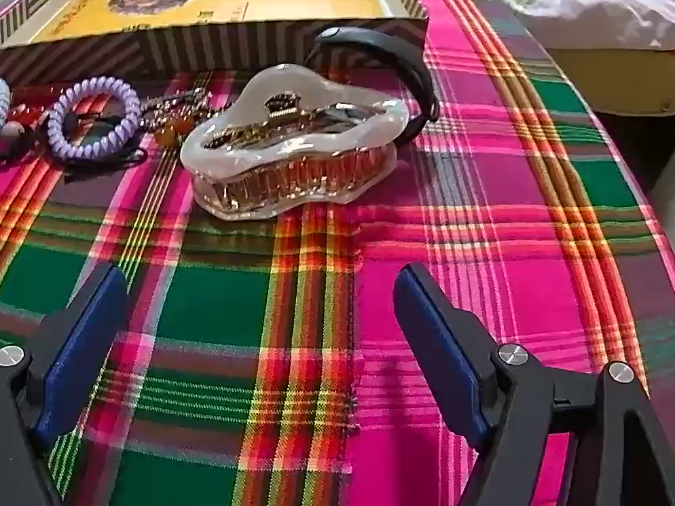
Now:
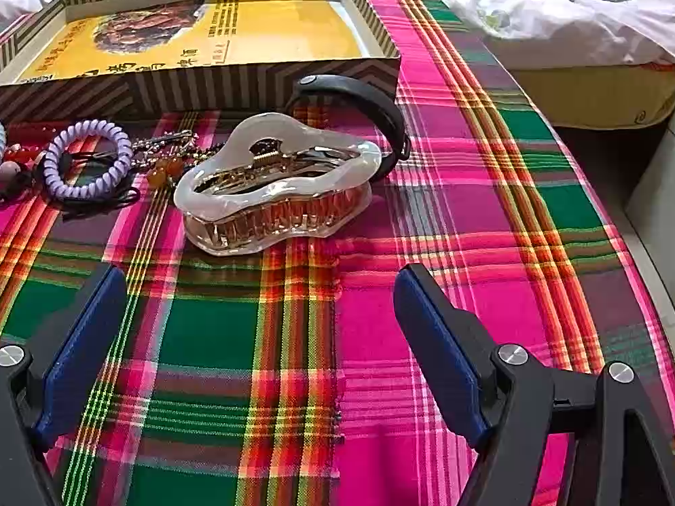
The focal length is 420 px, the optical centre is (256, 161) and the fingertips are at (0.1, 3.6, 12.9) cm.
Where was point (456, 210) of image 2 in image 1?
[487, 180]
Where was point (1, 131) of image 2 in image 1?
[6, 91]
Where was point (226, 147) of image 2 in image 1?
[239, 101]
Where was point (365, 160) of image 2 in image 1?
[391, 117]
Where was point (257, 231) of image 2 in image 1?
[271, 194]
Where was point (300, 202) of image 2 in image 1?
[319, 162]
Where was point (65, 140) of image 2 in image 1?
[71, 99]
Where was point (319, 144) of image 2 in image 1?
[341, 100]
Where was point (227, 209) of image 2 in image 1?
[237, 166]
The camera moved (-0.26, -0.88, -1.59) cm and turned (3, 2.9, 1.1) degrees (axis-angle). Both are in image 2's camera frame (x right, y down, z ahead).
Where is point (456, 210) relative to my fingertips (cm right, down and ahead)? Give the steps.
Same point in image 1: (487, 180)
Lens distortion: too large to triangulate
Depth by eye ≈ 19.6 cm
Right of the camera ≈ 10.2 cm
Down from the camera ≈ 2.5 cm
Offset = (right, down, depth) - fingertips = (10.2, 2.5, 19.6) - (0.1, 3.6, 12.9) = (10.1, -1.1, 6.7) cm
Between the fingers? no
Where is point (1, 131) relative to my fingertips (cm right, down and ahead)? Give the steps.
Same point in image 1: (6, 91)
Lens distortion: large, but it has little effect on this depth
Without the rotation = (6, 91) rotated by (-3, -2.9, -1.1) degrees = (-23, 117)
Shift in x = -23 - 1 = -24 px
Pixels from centre = -23 - 256 = -279 px
Depth = (focal length * move right - pixels from centre * move ahead) / shift = (420 * (-0.26) - (-279) * (-1.59)) / (-24) = (-109.2 - 443.61) / (-24) = -552.81 / (-24) = 23.0 cm
Right of the camera ≈ -16.2 cm
Down from the camera ≈ -1.9 cm
Offset = (right, down, depth) - fingertips = (-16.2, -1.9, 23.0) - (0.1, 3.6, 12.9) = (-16.3, -5.5, 10.1) cm
Between the fingers? no
